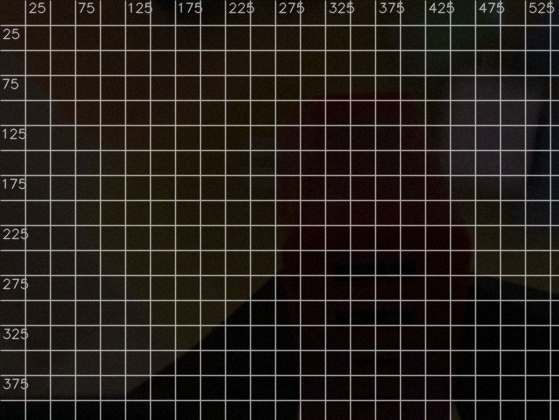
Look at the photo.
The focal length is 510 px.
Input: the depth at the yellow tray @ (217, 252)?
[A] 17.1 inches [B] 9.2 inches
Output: [B] 9.2 inches
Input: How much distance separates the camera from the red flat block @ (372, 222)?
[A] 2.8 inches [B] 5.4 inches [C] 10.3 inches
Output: [A] 2.8 inches
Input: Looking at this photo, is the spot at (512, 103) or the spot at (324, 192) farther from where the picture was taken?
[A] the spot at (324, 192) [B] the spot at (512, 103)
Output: [B] the spot at (512, 103)
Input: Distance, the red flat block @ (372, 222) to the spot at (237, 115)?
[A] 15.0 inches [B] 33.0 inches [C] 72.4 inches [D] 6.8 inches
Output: [D] 6.8 inches
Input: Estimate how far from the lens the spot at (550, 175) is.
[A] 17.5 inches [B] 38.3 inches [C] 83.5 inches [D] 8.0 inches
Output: [D] 8.0 inches
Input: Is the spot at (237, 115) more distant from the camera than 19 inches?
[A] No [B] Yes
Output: [A] No
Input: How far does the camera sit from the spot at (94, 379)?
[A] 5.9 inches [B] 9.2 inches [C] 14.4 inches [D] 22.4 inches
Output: [B] 9.2 inches
